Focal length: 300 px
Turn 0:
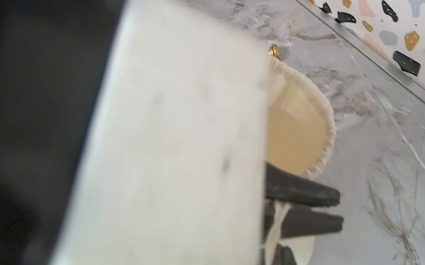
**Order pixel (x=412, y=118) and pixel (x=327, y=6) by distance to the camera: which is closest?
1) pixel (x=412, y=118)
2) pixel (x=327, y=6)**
1

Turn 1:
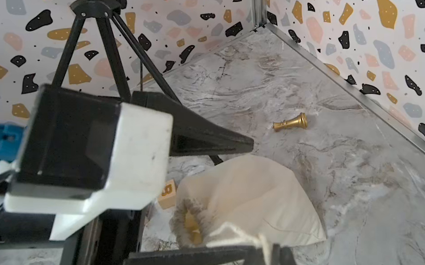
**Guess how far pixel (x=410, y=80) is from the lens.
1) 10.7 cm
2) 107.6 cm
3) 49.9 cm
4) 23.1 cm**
3

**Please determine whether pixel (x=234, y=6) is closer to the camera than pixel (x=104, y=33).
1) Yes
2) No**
2

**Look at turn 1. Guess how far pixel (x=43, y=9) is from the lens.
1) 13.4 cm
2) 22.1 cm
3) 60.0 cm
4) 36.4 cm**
3

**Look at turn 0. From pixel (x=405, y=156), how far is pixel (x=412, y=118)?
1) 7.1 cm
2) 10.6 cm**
1

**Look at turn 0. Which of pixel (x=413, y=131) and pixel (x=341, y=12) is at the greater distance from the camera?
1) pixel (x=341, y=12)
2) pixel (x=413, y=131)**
1

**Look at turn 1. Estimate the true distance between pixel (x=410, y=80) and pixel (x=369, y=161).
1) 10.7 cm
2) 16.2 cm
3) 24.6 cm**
2

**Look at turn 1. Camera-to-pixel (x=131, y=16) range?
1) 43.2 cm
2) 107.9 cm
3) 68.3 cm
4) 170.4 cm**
3

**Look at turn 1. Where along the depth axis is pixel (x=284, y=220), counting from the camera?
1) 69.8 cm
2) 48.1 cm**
2

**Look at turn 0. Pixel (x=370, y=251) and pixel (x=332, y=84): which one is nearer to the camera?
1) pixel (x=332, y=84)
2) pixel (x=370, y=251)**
2

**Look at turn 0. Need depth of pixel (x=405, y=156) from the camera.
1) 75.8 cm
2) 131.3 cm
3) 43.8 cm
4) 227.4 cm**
3

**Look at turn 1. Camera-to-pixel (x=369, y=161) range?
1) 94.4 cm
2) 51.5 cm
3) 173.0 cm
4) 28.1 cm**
2

